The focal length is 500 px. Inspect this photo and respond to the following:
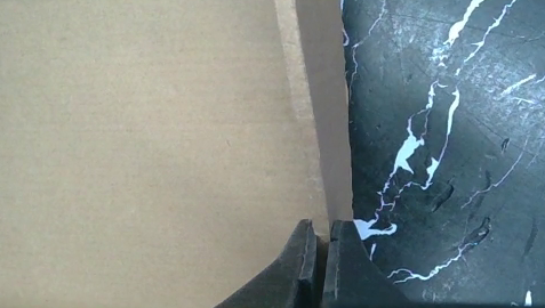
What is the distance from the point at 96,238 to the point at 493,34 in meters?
0.195

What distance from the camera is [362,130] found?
0.685 ft

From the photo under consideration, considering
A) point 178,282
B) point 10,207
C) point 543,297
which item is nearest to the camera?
point 543,297

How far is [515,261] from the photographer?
7.71 inches

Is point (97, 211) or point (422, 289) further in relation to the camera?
point (97, 211)

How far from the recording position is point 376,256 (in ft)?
0.700

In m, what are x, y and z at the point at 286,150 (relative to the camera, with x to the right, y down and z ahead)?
(0.006, -0.001, 0.197)

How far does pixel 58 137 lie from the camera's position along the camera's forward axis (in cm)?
23.7

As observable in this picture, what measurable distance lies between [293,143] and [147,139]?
64 millimetres

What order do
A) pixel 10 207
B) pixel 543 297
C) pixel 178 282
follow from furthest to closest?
pixel 10 207, pixel 178 282, pixel 543 297

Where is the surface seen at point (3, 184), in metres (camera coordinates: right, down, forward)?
(-0.123, 0.015, 0.252)

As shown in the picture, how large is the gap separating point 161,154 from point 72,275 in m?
0.079

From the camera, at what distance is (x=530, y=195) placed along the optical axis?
0.628 ft

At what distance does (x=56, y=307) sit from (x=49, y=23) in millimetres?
133

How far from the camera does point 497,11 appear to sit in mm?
188

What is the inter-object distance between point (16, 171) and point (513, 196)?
0.733 feet

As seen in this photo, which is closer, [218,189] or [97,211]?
[218,189]

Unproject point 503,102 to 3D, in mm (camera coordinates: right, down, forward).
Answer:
(94, -21, 191)

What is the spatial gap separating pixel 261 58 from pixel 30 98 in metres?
0.111

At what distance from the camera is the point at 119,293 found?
9.45 inches

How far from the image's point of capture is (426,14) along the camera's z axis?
196mm

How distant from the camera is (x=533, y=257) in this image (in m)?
0.193
